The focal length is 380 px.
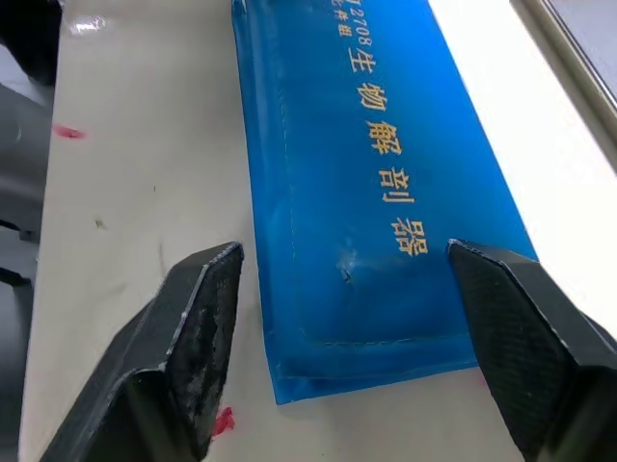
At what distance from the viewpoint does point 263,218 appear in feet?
0.348

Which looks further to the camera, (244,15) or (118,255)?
(244,15)

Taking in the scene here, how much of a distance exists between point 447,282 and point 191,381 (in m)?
0.068

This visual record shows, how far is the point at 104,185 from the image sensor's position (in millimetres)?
115

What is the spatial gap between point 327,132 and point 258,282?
1.93 inches

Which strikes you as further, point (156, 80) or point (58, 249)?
point (156, 80)

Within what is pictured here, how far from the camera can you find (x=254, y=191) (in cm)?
11.4

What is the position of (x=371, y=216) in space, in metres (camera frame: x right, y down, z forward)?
(0.018, -0.004, 0.105)

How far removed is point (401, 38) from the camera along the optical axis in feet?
0.473

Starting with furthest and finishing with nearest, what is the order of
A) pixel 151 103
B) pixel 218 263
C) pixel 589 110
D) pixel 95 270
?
pixel 589 110
pixel 151 103
pixel 95 270
pixel 218 263

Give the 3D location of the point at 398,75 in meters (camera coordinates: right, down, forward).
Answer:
(0.032, -0.054, 0.133)

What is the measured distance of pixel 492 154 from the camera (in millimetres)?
129

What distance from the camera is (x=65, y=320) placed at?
9.6 centimetres

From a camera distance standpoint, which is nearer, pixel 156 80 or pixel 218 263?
pixel 218 263

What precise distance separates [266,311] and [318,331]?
0.050 feet

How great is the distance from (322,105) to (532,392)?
0.092 metres

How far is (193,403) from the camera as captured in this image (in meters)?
0.065

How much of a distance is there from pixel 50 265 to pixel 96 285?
14mm

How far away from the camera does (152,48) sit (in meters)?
0.143

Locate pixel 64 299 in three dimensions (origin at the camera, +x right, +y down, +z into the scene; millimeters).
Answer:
(-63, 18, 98)

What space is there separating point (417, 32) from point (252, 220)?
10.2 centimetres

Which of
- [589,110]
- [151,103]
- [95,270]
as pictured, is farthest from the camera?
[589,110]

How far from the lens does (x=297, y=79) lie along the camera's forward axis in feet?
0.397
